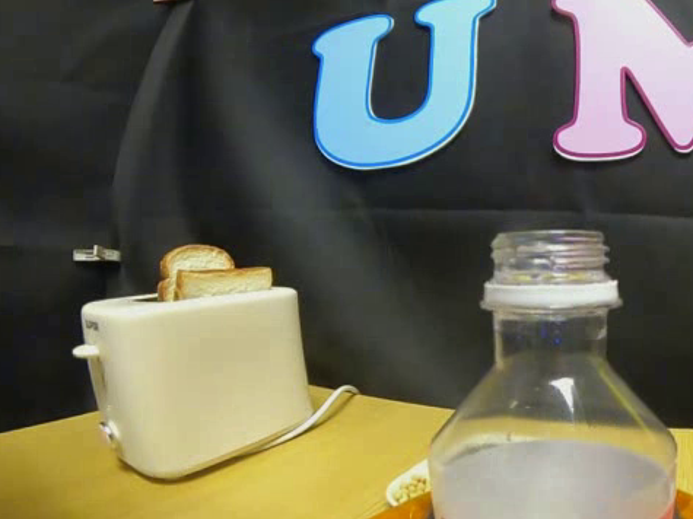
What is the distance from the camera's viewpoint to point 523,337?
0.10 meters

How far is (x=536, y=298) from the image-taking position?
9.8 centimetres

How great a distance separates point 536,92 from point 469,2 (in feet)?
0.73

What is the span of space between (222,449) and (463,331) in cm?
34.7

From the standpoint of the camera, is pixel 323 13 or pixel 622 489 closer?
pixel 622 489

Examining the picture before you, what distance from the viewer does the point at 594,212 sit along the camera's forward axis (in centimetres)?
49.3

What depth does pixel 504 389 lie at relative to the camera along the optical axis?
101 millimetres

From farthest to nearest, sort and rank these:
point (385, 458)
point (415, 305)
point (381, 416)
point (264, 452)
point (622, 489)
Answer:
1. point (415, 305)
2. point (381, 416)
3. point (264, 452)
4. point (385, 458)
5. point (622, 489)

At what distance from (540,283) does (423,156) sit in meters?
0.57

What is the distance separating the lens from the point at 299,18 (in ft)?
2.73

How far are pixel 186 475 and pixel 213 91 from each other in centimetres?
86.2

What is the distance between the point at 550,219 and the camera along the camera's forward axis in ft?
1.72

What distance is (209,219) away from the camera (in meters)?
0.94

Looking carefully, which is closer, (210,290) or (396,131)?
(210,290)

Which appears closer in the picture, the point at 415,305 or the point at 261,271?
the point at 261,271

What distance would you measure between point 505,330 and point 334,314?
0.63 meters

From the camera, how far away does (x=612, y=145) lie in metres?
0.48

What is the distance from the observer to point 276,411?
470mm

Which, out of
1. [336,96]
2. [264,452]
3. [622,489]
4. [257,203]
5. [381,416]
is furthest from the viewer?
[257,203]

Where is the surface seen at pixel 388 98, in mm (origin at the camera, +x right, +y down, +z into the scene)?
(44, -271, 680)

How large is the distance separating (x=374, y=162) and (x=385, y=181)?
4.1 centimetres

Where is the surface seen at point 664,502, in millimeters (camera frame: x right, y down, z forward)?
(66, 65, 77)

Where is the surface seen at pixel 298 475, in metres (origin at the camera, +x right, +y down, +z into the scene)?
(-0.057, 0.198, 0.366)
